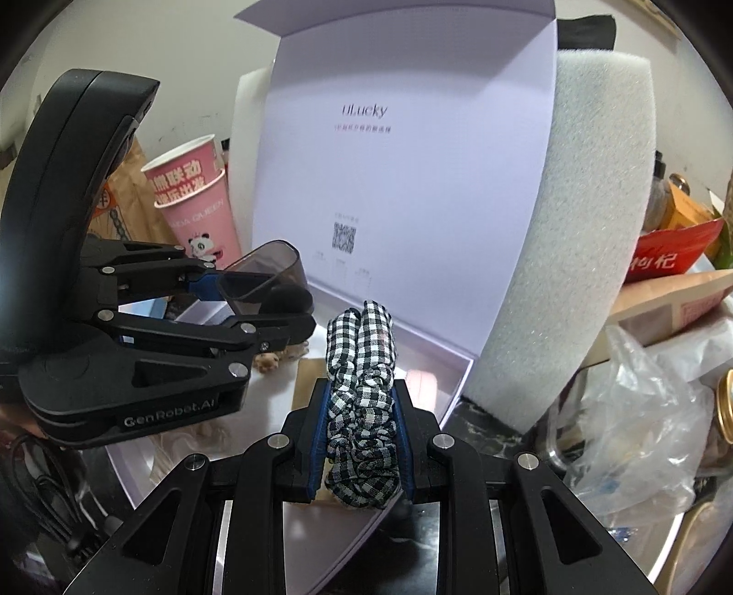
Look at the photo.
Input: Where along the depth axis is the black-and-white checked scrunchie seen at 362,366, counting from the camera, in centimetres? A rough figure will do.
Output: 11 centimetres
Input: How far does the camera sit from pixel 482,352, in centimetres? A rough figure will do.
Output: 17 centimetres
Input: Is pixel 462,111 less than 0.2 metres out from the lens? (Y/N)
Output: Y
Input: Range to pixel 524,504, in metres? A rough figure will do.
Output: 0.05 metres
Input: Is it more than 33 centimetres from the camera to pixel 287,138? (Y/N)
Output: N
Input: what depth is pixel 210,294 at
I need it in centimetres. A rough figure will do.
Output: 14 centimetres
